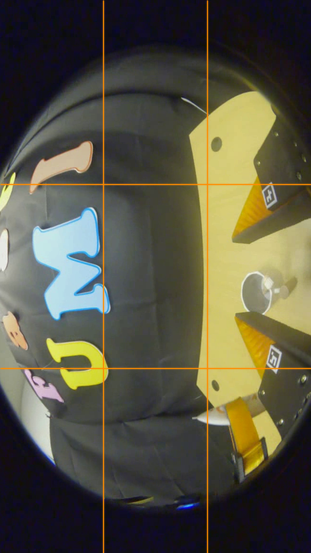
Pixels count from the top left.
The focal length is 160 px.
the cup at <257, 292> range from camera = 0.248 metres
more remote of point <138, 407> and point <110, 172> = point <138, 407>
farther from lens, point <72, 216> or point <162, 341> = point <162, 341>
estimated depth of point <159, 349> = 0.603 metres
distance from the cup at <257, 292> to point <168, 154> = 0.534 metres
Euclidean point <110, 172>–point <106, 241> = 0.231 metres
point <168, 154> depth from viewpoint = 0.419 metres
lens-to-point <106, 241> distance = 0.447 metres
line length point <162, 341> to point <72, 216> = 0.600 metres
